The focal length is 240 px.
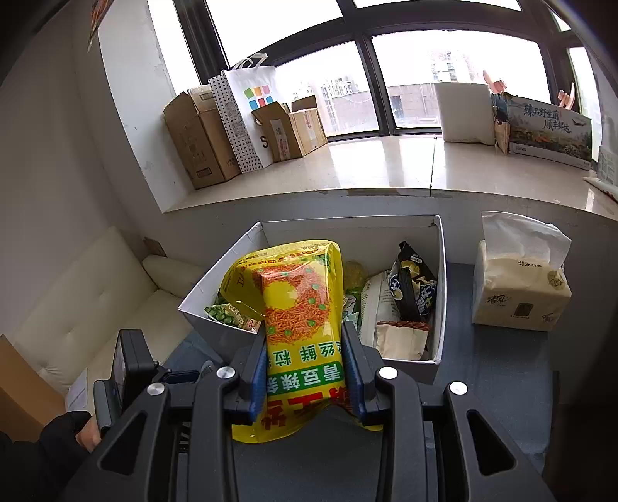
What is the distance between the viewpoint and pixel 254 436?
83mm

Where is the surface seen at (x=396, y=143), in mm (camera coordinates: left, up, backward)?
(-272, 366, -594)

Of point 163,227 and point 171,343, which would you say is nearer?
point 171,343

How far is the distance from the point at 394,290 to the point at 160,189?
910 millimetres

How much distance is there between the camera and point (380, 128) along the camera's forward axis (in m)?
0.736

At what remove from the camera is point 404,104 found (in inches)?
25.65

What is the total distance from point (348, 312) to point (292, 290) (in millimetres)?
220

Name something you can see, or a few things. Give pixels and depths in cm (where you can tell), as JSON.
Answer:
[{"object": "yellow snack bag", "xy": [297, 309], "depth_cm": 10.4}, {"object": "kraft paper pouch", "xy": [401, 340], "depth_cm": 22.0}, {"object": "windowsill", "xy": [386, 162], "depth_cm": 45.8}, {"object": "tissue pack", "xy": [521, 293]}, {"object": "black chip bag", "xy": [415, 285], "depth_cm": 24.2}]

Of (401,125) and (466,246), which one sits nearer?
(466,246)

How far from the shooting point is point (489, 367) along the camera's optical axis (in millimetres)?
198

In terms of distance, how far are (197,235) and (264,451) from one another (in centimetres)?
71.0

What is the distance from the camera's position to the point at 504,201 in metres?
0.245

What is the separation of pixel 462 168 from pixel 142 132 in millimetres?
1023

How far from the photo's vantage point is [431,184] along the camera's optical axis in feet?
1.050

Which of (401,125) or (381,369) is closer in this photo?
(381,369)

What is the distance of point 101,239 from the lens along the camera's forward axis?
898mm

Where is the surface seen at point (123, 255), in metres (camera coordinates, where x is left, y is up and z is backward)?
(0.976, 0.067, -1.006)

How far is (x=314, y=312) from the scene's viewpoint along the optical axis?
10.3cm
